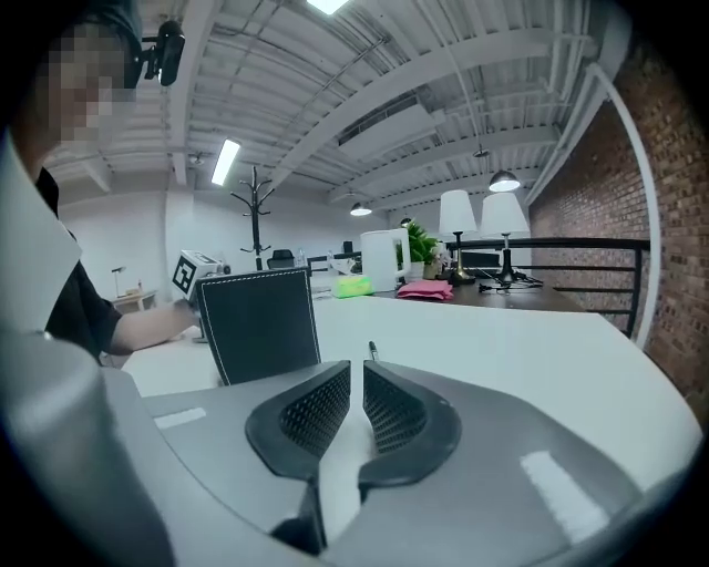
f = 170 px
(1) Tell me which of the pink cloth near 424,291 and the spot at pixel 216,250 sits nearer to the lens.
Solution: the pink cloth near 424,291
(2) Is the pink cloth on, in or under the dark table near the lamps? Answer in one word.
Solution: On
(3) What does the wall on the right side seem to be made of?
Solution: Brown bricks
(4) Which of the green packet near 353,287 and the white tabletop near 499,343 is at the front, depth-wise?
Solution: the white tabletop
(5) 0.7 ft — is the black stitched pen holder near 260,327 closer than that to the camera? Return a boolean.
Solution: true
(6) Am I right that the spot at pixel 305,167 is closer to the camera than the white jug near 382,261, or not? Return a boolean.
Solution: false
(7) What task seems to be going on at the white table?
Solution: Handling a black stitched holder
